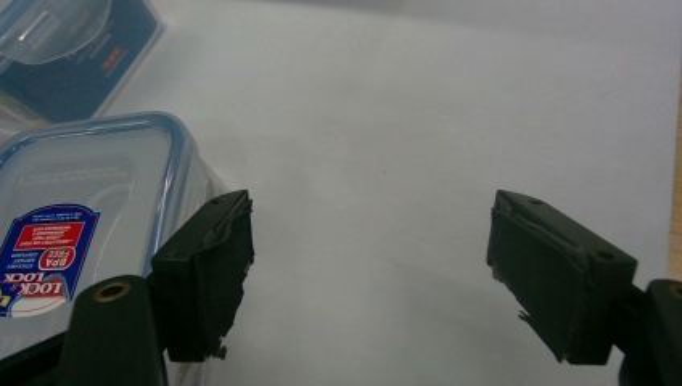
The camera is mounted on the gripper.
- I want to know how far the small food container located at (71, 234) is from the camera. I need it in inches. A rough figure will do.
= 5
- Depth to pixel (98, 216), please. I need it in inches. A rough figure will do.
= 5
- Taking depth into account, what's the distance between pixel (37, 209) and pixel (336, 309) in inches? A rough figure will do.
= 5
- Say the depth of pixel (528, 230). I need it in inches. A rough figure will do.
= 3
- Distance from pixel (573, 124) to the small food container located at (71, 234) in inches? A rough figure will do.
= 9
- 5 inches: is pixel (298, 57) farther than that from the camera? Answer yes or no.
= yes
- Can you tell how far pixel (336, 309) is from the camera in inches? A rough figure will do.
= 6
